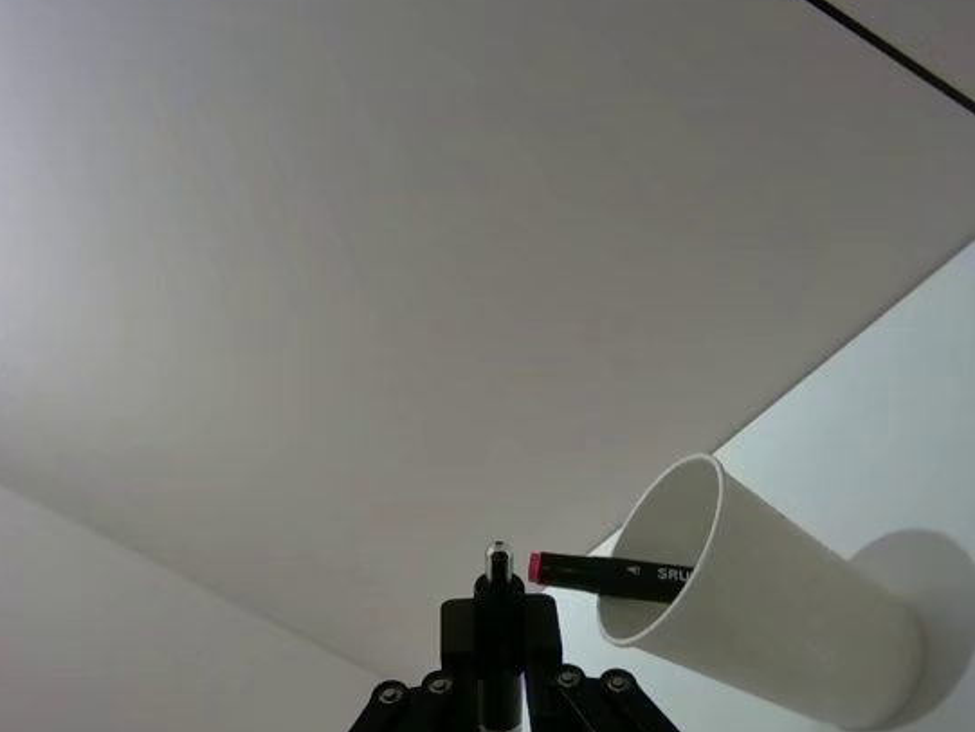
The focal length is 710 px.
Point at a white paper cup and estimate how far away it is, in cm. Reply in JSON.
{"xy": [775, 617], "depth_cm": 26.3}
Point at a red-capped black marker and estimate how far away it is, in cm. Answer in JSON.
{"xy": [619, 577], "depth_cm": 32.0}
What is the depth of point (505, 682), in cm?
15.8
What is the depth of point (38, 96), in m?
0.502
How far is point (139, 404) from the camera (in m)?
0.733
